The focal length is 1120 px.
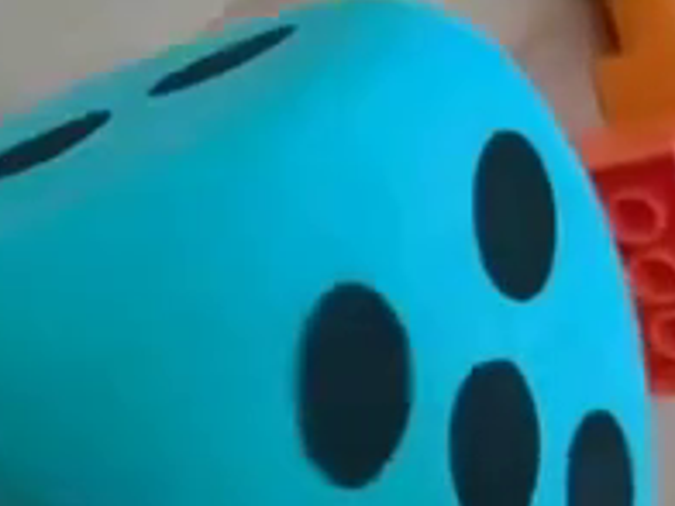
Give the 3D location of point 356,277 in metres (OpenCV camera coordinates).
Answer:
(0.001, 0.002, 0.094)

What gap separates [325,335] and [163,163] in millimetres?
19

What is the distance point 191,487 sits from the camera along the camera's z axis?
82 millimetres

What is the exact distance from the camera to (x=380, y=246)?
0.096 meters

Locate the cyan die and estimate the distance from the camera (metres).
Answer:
(163, 469), 0.082 metres

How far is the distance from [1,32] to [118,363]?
0.346ft

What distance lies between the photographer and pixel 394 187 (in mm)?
99

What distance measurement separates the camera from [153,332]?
84 mm

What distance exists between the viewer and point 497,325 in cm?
10.8

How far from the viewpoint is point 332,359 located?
90 millimetres

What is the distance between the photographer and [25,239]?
88mm

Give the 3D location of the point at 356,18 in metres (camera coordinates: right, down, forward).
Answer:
(0.001, -0.022, 0.113)

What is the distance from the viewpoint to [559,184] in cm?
12.5

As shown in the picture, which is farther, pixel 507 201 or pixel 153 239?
pixel 507 201

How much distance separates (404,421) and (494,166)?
0.029 meters
